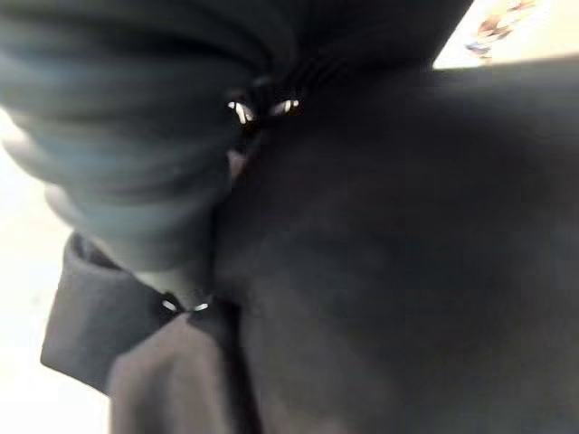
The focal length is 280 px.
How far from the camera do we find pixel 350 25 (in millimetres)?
75

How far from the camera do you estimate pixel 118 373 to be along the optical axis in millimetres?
109

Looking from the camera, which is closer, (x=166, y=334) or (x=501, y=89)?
(x=501, y=89)

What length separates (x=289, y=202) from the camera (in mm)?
89

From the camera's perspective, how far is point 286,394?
0.08 metres

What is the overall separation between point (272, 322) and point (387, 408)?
1.42 inches

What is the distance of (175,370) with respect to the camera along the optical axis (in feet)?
0.33

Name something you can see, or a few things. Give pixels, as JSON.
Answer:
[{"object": "black garment", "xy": [398, 270]}]

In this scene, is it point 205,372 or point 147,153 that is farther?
point 205,372

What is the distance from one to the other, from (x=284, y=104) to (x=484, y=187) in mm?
64

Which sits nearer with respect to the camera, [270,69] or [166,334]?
[270,69]

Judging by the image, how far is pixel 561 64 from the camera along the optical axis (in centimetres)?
7.3

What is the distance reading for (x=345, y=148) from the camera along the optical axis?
0.09m

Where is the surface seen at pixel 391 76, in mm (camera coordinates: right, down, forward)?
(35, -47, 88)

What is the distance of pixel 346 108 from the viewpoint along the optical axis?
0.291 feet

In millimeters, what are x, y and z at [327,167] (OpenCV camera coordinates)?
(16, -20, 88)

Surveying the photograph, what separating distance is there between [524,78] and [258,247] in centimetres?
8.6

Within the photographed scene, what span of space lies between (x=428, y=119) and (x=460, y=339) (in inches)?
2.33
